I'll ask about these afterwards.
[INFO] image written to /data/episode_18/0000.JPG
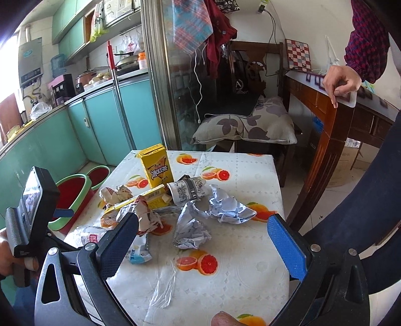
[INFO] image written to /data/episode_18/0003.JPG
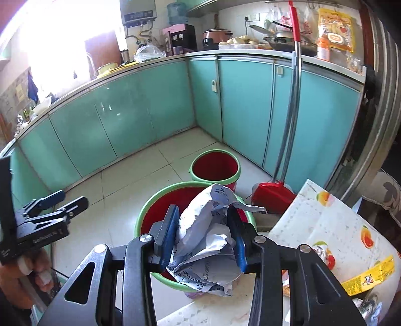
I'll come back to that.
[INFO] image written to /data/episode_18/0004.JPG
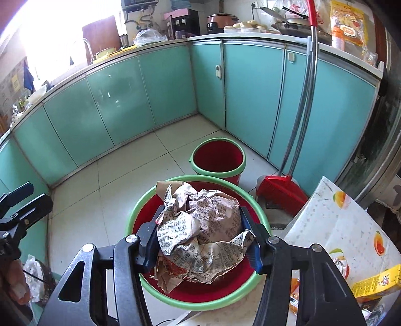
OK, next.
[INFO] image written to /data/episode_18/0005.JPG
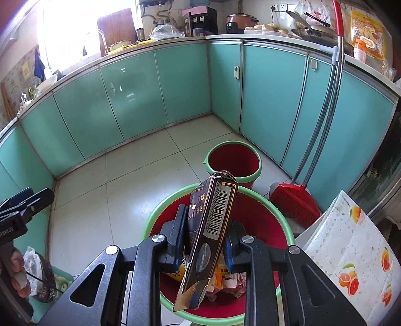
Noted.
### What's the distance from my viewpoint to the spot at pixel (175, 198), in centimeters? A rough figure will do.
26

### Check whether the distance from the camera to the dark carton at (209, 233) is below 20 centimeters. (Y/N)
Y.

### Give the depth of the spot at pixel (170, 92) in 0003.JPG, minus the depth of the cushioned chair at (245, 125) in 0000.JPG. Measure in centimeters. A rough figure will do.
52

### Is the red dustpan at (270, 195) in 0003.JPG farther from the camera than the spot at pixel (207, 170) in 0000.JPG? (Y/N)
Y.

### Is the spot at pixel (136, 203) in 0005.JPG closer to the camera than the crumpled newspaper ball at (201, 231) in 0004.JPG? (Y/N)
N.

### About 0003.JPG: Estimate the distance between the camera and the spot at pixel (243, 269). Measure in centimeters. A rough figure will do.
6

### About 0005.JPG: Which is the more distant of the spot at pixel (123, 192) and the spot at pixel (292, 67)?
spot at pixel (123, 192)

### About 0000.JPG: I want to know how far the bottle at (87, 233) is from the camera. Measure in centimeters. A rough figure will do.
23

